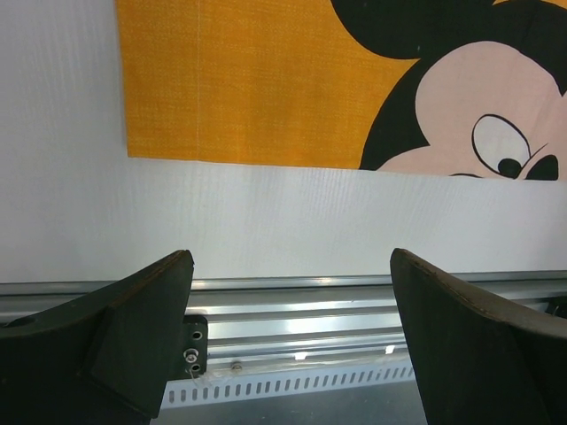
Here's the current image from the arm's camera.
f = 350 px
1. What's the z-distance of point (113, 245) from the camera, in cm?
About 26.1 cm.
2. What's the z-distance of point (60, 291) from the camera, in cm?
About 26.9 cm.
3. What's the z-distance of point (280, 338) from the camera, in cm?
About 34.4 cm.
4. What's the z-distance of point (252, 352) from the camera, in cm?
About 34.3 cm.
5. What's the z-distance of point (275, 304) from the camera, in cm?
About 32.2 cm.
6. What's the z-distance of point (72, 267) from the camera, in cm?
About 26.2 cm.
